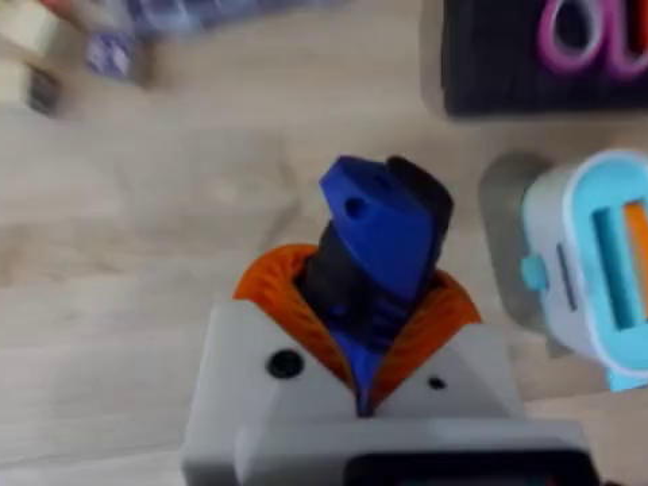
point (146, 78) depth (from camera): 373 millimeters
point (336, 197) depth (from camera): 167 millimeters
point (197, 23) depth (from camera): 349 millimeters
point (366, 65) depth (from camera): 366 millimeters
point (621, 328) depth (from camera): 289 millimeters
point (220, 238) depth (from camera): 381 millimeters
